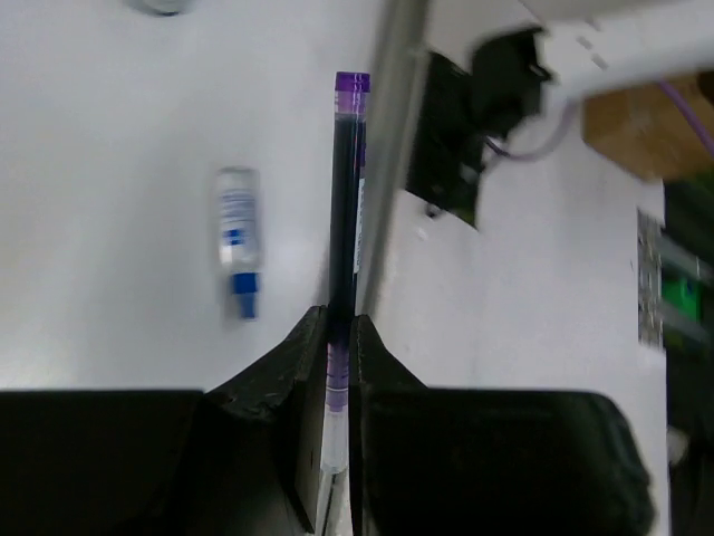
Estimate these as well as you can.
- Pick the nearer of the spot at (155, 353) and the pen seen at (346, 211).
- the pen seen at (346, 211)
- Camera distance of the spot at (309, 355)? Round it.
- 0.10 m
- What's the camera depth reading for the spot at (209, 283)? Round it.
- 0.37 m
- Is the spot at (557, 168) in excess of 1 m from the lens?
- nope
- What is the distance between the camera and the spot at (55, 340)? Round it.
- 0.30 m
- The spot at (334, 58) or the spot at (84, 375), which one's closer?
- the spot at (84, 375)
